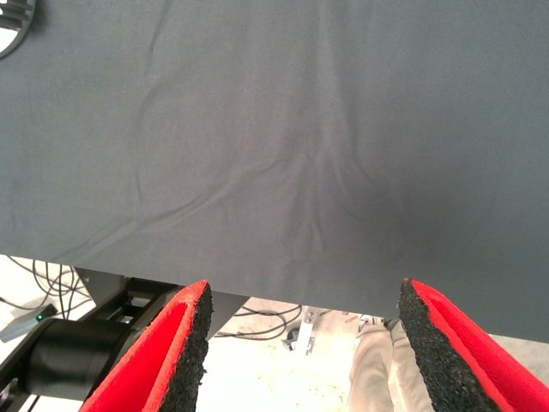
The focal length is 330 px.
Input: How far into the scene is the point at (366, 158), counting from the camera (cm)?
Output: Roughly 28.0 cm from the viewpoint.
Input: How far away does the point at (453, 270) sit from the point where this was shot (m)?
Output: Around 0.316 m.
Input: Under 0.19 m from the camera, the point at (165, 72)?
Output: No
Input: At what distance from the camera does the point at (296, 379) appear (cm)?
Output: Roughly 155.0 cm from the viewpoint.
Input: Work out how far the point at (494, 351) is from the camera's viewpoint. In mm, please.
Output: 68 mm from the camera.
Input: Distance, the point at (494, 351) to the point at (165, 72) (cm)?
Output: About 26.9 cm apart.
